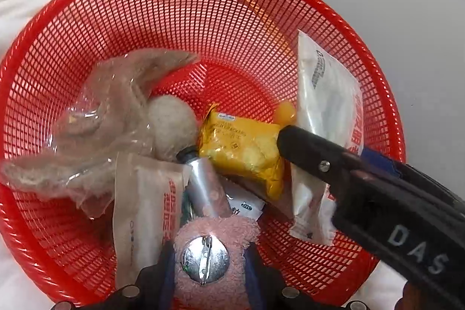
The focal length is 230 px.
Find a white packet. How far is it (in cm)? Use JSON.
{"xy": [329, 96], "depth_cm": 12.0}
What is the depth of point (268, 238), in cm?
20.6
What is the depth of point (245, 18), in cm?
20.5
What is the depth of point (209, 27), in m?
0.215
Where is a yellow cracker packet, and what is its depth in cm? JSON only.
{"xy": [240, 147], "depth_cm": 16.7}
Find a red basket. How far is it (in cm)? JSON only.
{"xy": [232, 12], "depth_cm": 20.1}
